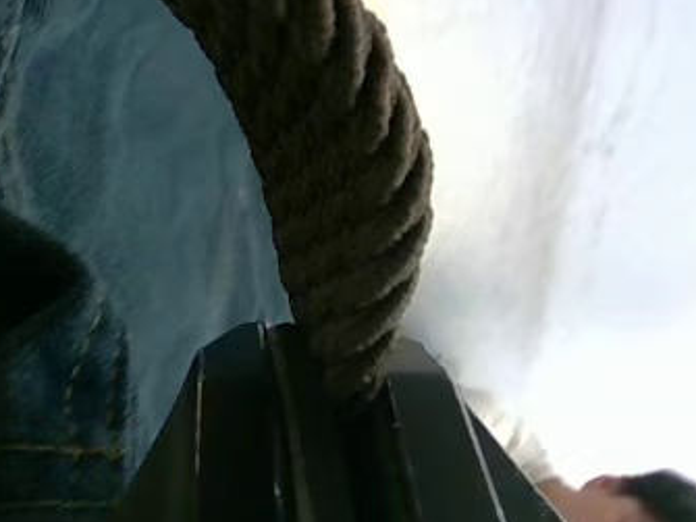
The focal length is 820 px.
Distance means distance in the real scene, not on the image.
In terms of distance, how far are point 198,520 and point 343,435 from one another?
0.017 m

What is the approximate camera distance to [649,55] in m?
0.778

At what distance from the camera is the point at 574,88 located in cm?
81.6

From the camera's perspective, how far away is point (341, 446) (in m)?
0.070

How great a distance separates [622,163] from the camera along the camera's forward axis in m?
0.871

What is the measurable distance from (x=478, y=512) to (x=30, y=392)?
0.244ft

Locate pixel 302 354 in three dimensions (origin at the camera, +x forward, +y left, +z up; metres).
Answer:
(0.078, 0.005, -0.009)

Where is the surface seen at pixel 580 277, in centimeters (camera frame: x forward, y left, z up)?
(98.9, -26.8, -2.0)

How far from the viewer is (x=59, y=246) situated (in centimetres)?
11.5

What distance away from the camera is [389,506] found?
64 mm

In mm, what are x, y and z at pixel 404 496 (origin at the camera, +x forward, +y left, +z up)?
(63, -4, -18)

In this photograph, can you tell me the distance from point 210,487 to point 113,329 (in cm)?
6.6

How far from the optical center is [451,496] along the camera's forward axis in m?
0.063

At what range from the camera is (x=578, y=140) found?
0.857 meters

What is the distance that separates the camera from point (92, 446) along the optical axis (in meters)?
0.112

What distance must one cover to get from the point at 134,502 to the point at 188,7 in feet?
0.134

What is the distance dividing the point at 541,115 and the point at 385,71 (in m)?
0.807

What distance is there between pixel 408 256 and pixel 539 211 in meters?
0.883
